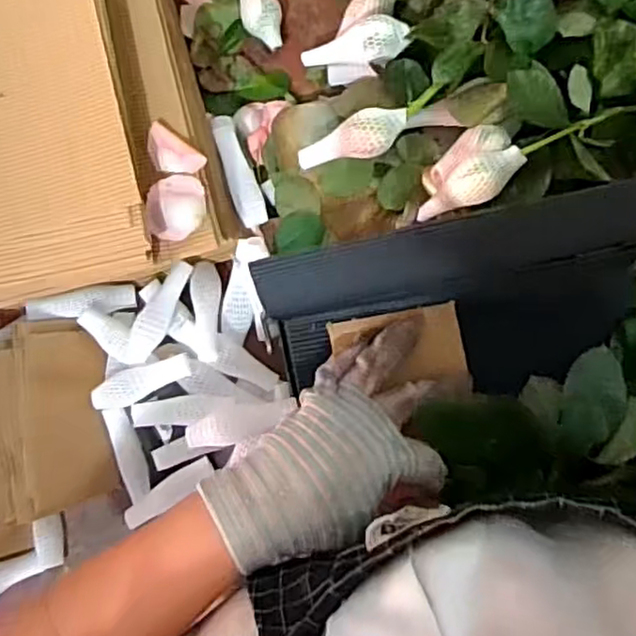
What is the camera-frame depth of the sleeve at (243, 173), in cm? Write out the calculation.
Edges: (216, 115), (259, 227)
Real size across the line of sight: about 10.1 cm
Size in pixels = sqrt((259 - 216)^2 + (227 - 115)^2) = 120 px
Focal length: about 660 px
Depth = focal length * real size / size in pixels = 660 * 10.1 / 120 = 55.5 cm
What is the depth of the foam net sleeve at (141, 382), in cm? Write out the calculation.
Edges: (93, 404), (189, 356)
Real size across the line of sight: about 8.8 cm
Size in pixels = sqrt((189 - 93)^2 + (404 - 356)^2) = 107 px
Depth = focal length * real size / size in pixels = 660 * 8.8 / 107 = 54.3 cm
